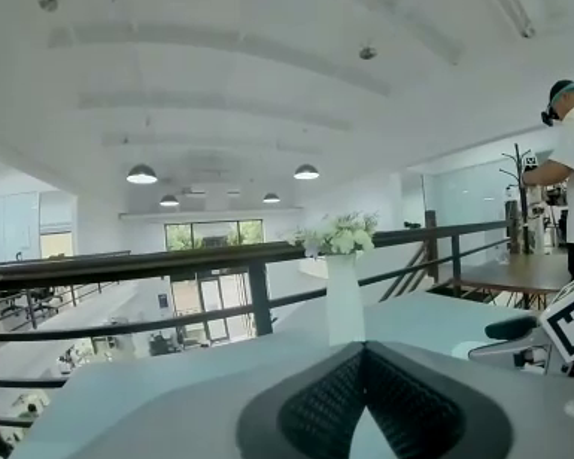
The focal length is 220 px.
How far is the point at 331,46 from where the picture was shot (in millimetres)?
2671

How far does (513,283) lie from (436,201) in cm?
479.7

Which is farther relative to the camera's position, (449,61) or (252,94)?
(252,94)

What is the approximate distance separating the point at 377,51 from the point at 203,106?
10.072 feet

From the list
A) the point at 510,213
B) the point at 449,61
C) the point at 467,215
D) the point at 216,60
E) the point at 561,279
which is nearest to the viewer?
the point at 561,279

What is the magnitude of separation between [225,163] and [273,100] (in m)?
2.472

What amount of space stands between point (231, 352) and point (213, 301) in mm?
7695

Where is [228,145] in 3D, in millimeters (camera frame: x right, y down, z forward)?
(-1368, -1882, 5145)

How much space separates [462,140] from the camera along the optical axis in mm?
2482

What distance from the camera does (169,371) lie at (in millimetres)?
509

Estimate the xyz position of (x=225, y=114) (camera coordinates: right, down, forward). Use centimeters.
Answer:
(-126.8, -220.4, 427.7)

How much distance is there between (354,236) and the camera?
48.5cm

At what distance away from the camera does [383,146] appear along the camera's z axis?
4.063 meters

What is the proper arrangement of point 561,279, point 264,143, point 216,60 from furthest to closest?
point 264,143 > point 216,60 > point 561,279

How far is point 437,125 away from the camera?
2.845 metres

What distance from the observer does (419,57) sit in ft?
8.213

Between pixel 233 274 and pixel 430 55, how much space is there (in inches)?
316.49

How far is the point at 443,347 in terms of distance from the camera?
0.404 meters

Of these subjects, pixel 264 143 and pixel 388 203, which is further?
pixel 264 143

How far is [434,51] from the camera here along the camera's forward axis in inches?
83.51

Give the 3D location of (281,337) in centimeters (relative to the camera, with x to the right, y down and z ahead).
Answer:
(-3.0, 32.1, 65.1)

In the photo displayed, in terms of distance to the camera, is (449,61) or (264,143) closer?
(449,61)

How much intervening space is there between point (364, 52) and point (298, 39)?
121.3 cm
